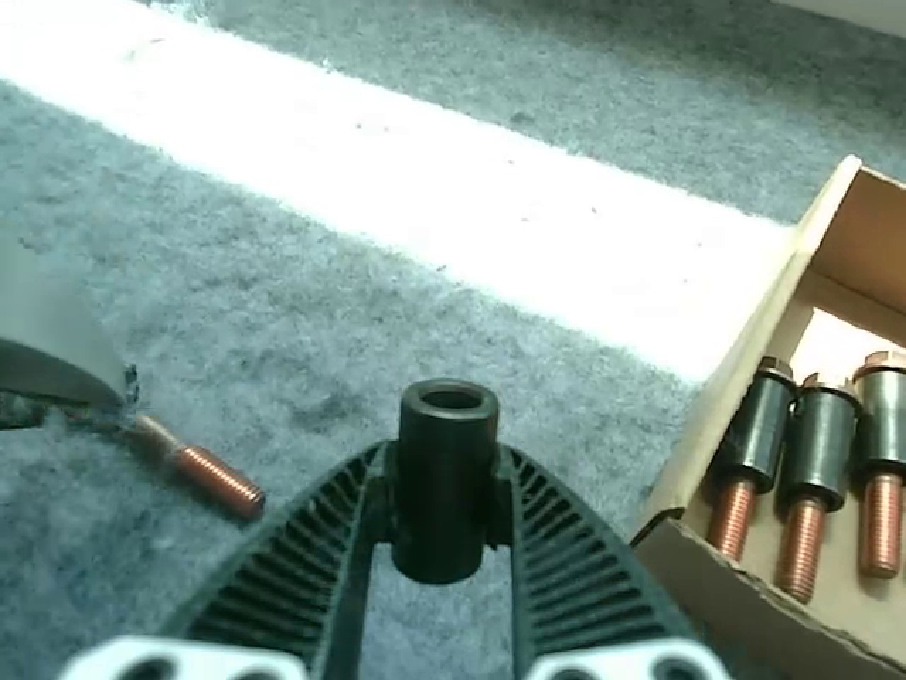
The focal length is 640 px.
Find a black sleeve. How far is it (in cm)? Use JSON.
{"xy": [449, 475], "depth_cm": 11.7}
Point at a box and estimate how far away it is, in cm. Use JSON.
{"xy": [850, 228], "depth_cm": 23.5}
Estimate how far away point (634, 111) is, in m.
0.308
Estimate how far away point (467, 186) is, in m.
0.271
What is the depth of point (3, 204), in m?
0.248
